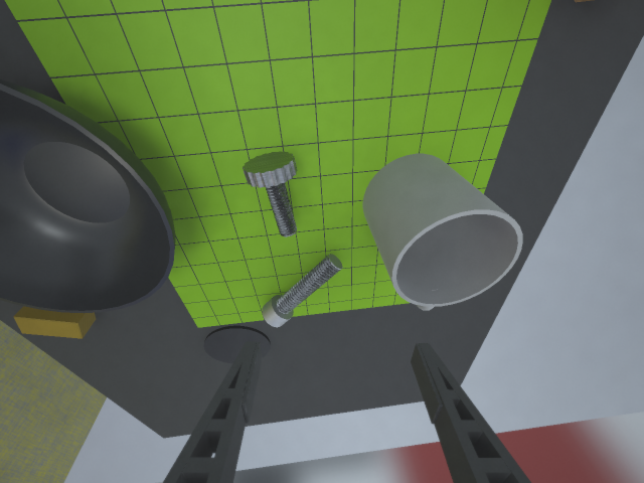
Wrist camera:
forward reach from the gripper tips to the bolt located at (300,291) = 138 mm.
the bowl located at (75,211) left or right of hand = Left.
TCP delta to the spot at (508,155) = 157 mm right; 50 mm up; 160 mm forward.
fingertip proximity the bolt located at (275,174) or the mug = The bolt.
jaw tips to the block located at (53,322) forward along the approach axis = 118 mm.
the bowl depth along approach from the jaw tips = 127 mm.
